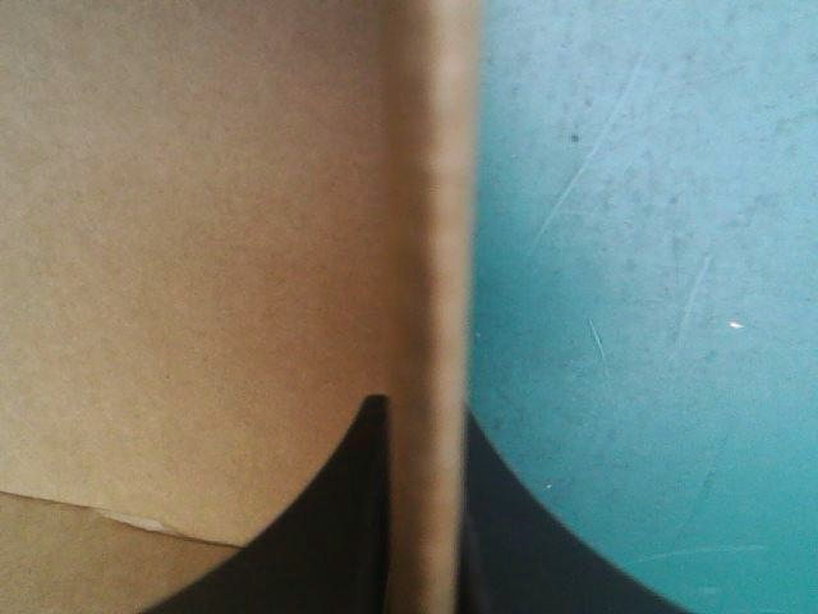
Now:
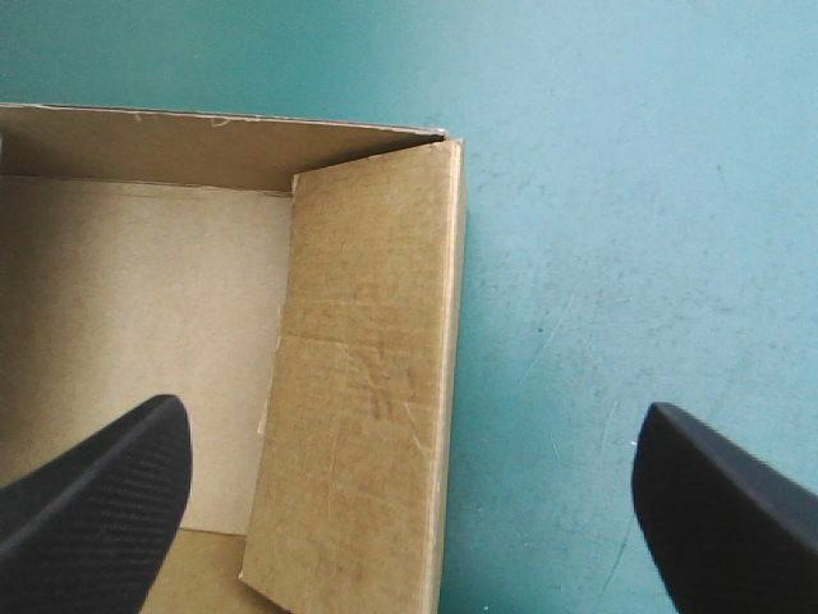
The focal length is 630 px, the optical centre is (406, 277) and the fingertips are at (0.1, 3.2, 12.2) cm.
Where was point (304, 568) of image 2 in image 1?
out of view
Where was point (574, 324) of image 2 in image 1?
[639, 121]
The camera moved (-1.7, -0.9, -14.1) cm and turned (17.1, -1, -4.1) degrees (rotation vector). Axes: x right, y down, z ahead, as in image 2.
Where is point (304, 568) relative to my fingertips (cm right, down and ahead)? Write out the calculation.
In image 1: out of view, so can't triangulate
Depth ~ 23.5 cm
Right of the camera = (x - centre x) * depth / focal length = (304 - 406) * 23.5 / 630 = -3.8 cm
Down from the camera = (y - centre y) * depth / focal length = (568 - 277) * 23.5 / 630 = 10.9 cm
Offset = (right, down, depth) - fingertips = (-3.8, 10.9, 23.5) - (0.1, 3.2, 12.2) = (-3.9, 7.7, 11.3) cm
Would the fingertips close on that exact spot? no
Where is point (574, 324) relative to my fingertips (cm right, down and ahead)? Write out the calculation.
In image 1: (639, 121)
Lens distortion: small
With the camera's turn undone = (639, 121) rotated by (-17.1, 1, 4.1) degrees = (650, 329)
Shift in x = 650 - 574 = 76 px
Pixels from centre = 650 - 406 = 244 px
Depth = (focal length * move right - pixels from centre * move ahead) / shift = (630 * (-1.7) - 244 * (-14.1)) / 76 = (-1071 - (-3440.4)) / 76 = 2369.4 / 76 = 31.2 cm
Right of the camera = (x - centre x) * depth / focal length = (574 - 406) * 31.2 / 630 = 8.3 cm
Down from the camera = (y - centre y) * depth / focal length = (324 - 277) * 31.2 / 630 = 2.3 cm
Offset = (right, down, depth) - fingertips = (8.3, 2.3, 31.2) - (0.1, 3.2, 12.2) = (8.2, -0.9, 19.0) cm
Would the fingertips close on that exact spot? no
